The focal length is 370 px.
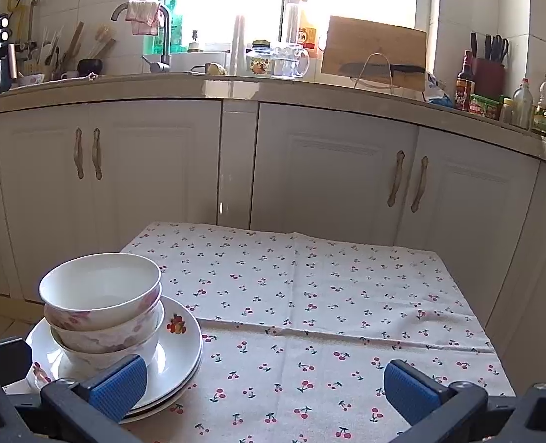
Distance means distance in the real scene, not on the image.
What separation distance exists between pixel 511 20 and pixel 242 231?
1259mm

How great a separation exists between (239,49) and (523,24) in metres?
1.013

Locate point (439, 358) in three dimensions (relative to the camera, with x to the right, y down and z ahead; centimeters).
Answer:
(20.0, 15.6, 38.6)

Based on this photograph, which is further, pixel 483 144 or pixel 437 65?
pixel 437 65

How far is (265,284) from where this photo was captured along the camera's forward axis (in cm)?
52.3

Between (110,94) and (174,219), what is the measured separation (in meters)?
0.375

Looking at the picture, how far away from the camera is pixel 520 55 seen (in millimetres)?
968

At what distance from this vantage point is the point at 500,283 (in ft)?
3.103

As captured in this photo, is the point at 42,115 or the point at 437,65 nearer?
the point at 42,115

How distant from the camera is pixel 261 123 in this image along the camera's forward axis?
86.7 centimetres

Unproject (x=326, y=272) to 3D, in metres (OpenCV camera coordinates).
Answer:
(0.084, 0.079, 0.571)

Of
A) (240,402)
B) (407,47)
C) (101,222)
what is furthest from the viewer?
(407,47)

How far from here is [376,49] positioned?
3.793ft

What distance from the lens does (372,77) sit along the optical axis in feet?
3.781

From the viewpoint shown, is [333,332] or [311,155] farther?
[311,155]

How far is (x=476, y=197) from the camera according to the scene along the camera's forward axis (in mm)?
869

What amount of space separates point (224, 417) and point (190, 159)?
0.721 m

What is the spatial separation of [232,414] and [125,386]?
231mm

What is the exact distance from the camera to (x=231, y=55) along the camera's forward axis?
1218 mm

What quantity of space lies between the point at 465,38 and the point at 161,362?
1450 millimetres

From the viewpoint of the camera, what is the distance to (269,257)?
602 millimetres

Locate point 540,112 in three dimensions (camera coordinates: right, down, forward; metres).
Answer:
(0.863, -0.392, 0.936)

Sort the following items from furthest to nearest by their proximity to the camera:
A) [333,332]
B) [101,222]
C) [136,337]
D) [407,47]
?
[407,47]
[101,222]
[333,332]
[136,337]
